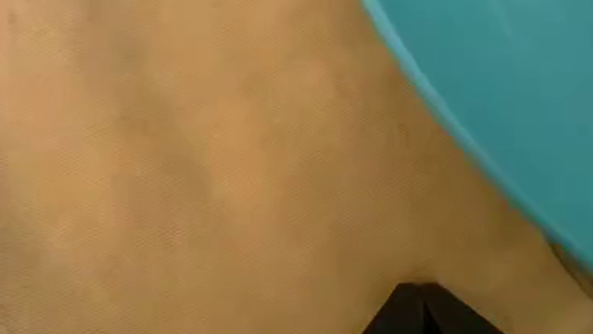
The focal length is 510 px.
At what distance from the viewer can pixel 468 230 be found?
0.09m

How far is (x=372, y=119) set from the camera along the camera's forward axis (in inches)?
3.91

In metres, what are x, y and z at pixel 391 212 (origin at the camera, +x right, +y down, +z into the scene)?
(0.018, 0.009, 0.097)

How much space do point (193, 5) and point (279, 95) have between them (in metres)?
0.02

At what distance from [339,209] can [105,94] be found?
2.01 inches

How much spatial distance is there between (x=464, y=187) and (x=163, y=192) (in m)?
0.06

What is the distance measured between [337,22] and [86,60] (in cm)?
5.0

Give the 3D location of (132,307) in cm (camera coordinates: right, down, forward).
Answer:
(-3.2, 2.8, 10.3)

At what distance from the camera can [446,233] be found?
0.311 ft

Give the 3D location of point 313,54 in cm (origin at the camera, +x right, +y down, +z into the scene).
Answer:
(0.4, -2.2, 10.2)

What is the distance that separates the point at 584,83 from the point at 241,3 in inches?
2.62

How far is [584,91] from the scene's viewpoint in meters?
0.09

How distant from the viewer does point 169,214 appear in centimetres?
10.3

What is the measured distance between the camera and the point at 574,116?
8.6 centimetres

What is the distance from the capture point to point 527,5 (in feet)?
0.30

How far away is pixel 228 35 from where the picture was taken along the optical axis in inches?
4.12

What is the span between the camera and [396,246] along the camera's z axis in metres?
0.10

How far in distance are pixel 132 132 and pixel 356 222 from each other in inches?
1.86
